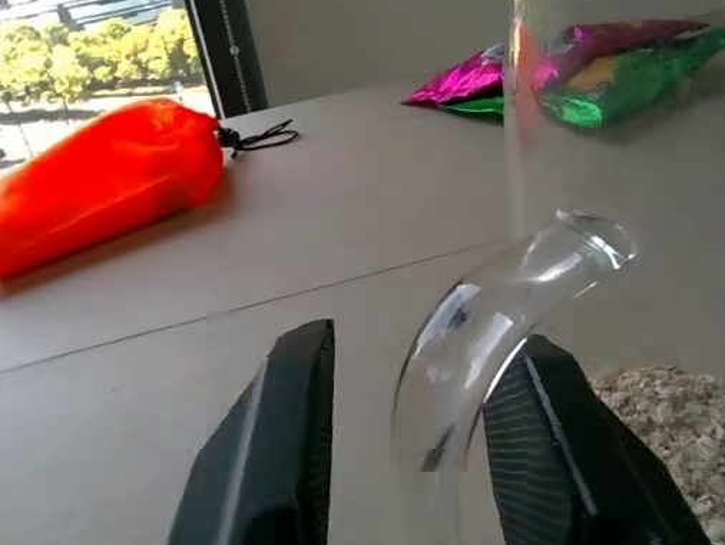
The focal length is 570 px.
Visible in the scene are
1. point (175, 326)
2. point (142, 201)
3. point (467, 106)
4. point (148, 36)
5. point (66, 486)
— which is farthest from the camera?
point (148, 36)

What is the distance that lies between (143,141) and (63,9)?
34.86 inches

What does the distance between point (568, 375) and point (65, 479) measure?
17.1 cm

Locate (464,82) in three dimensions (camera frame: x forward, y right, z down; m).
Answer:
(0.451, 0.081, -0.150)

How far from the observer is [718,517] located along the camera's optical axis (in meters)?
0.128

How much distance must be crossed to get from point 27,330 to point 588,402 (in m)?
0.280

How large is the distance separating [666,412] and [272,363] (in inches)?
4.80

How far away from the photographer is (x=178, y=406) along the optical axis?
0.201 metres

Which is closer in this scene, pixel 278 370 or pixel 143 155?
pixel 278 370

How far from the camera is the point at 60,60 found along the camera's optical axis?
105.0 cm

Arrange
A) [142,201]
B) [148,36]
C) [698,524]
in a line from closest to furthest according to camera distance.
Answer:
[698,524]
[142,201]
[148,36]

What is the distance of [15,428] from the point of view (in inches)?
8.18

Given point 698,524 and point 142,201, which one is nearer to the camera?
point 698,524

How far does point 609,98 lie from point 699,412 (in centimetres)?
24.2

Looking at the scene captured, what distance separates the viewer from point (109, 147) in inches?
13.42

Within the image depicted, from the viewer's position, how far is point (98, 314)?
0.894 ft

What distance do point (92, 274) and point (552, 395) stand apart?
295 mm

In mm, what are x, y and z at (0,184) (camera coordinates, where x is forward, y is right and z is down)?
(335, -221, -54)

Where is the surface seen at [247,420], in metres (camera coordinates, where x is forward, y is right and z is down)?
(0.068, -0.014, 0.018)

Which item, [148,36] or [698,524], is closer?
[698,524]

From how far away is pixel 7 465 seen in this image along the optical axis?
190 mm

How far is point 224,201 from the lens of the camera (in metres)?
0.372

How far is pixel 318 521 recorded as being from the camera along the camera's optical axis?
0.064 m
